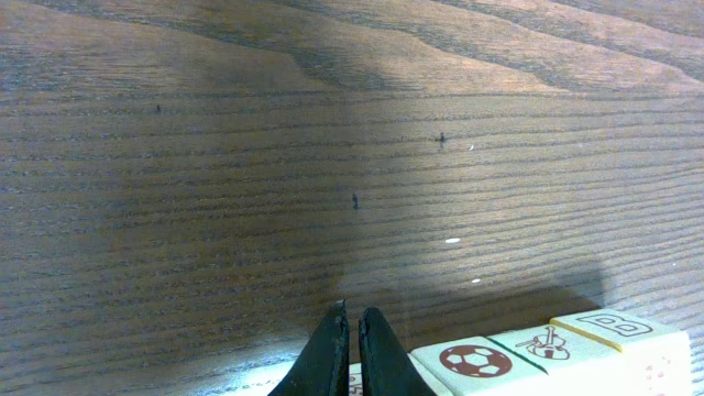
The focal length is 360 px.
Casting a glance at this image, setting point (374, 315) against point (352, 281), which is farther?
point (352, 281)

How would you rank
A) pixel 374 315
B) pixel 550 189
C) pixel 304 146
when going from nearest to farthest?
pixel 374 315 < pixel 304 146 < pixel 550 189

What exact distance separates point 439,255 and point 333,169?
0.155 feet

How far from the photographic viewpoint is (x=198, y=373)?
10.0cm

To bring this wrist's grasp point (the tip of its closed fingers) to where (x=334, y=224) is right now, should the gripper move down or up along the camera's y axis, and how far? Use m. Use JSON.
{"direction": "up", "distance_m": 0.026}

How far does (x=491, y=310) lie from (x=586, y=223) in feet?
0.184

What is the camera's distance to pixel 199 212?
10.0cm

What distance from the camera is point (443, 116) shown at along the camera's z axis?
0.124m

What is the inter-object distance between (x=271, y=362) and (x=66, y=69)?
9.7 centimetres

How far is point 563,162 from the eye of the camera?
141 mm

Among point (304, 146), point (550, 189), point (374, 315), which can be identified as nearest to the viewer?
point (374, 315)

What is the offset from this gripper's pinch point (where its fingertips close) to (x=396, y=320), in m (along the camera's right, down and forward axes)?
(0.015, 0.007, 0.023)

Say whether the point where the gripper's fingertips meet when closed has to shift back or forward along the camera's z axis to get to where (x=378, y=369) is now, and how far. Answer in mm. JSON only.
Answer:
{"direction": "back", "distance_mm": 33}

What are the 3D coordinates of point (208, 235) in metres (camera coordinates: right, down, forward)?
(-0.041, 0.011, 0.101)

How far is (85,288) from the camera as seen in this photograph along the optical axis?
0.092 m

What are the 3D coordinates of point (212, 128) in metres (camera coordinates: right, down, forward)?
(-0.040, -0.020, 0.101)

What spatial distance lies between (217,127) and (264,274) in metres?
0.045

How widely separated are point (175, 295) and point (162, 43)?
0.070 metres

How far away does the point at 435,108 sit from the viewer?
0.123 meters

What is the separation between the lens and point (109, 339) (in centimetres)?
9.3

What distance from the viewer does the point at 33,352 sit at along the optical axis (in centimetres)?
8.8

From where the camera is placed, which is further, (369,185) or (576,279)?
(576,279)

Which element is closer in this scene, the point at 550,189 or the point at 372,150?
the point at 372,150

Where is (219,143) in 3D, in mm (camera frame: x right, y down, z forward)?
(-39, -16, 102)

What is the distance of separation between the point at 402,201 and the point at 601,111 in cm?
9.9

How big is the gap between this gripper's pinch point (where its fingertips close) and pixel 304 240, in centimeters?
2.9

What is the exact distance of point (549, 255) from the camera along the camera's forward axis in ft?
0.454
